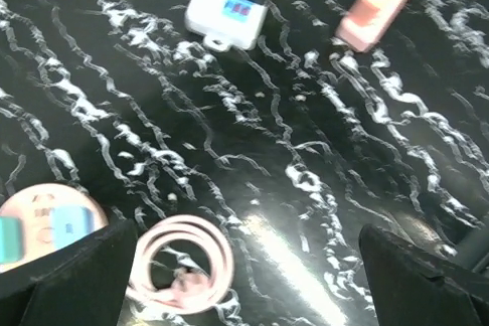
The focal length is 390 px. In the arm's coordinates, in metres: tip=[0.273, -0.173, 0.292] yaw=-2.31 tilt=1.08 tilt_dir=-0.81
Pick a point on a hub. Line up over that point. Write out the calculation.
Hub: pixel (42, 230)
Where the gripper would land: (212, 255)
Gap right in the image ≈ -0.164 m
Gap up in the image ≈ 0.020 m
Image right, in the arm's axes = (cos(yaw), sin(yaw)) = (cos(-2.31), sin(-2.31)) = (-0.674, -0.739)
Image up, in the arm's axes = (-sin(yaw), cos(yaw)) = (0.739, -0.674)
Move = gap right * image right + gap up * image up = -0.164 * (-0.674, -0.739) + 0.020 * (0.739, -0.674) = (0.125, 0.108) m
Target = tip + move = (0.273, -0.173) + (0.125, 0.108) = (0.398, -0.065) m
Distance to move = sqrt(0.125^2 + 0.108^2) = 0.165 m
Lined up before moving (within 0.02 m)? 0.165 >= 0.02, so no
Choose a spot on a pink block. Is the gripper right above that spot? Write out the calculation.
Pink block: pixel (377, 7)
Where the gripper would land: (212, 255)
Gap right in the image ≈ 0.165 m
Gap up in the image ≈ 0.266 m
Image right, in the arm's axes = (cos(yaw), sin(yaw)) = (cos(-2.31), sin(-2.31)) = (-0.674, -0.739)
Image up, in the arm's axes = (-sin(yaw), cos(yaw)) = (0.739, -0.674)
Move = gap right * image right + gap up * image up = 0.165 * (-0.674, -0.739) + 0.266 * (0.739, -0.674) = (0.085, -0.301) m
Target = tip + move = (0.273, -0.173) + (0.085, -0.301) = (0.358, -0.474) m
Distance to move = sqrt(0.085^2 + (-0.301)^2) = 0.313 m
Lined up (within 0.02 m)? 0.313 >= 0.02, so no
